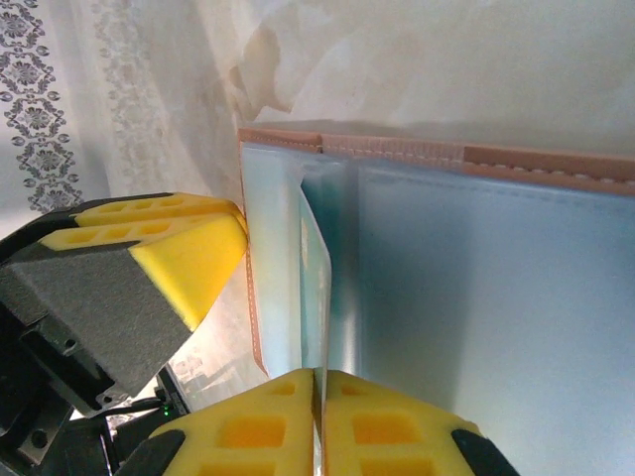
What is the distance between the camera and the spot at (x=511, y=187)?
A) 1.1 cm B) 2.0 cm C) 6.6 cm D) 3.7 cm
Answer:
C
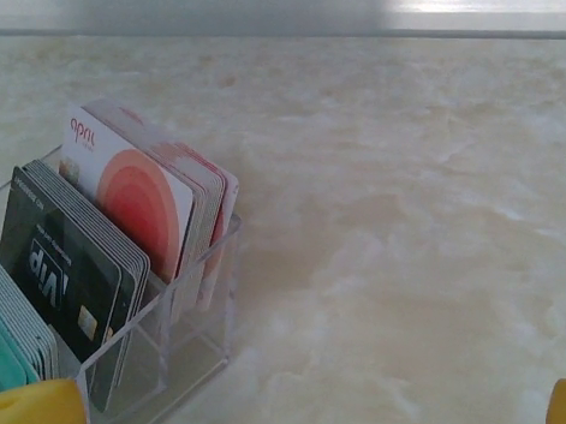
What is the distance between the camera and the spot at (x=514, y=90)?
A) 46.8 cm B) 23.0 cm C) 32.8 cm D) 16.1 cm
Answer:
C
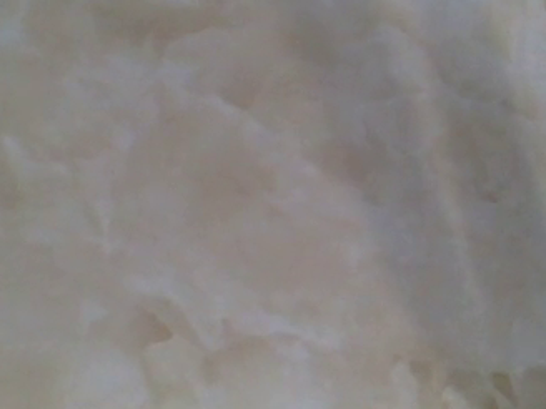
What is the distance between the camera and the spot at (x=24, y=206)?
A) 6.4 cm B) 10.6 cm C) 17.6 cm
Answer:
C
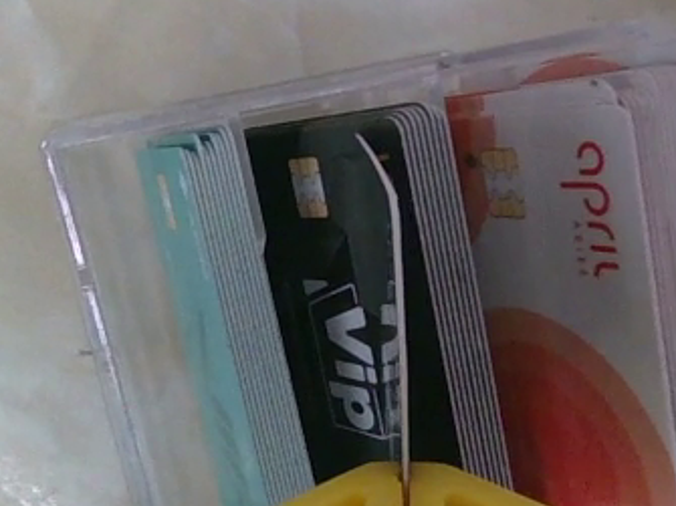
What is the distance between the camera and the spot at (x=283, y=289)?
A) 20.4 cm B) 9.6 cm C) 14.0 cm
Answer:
C
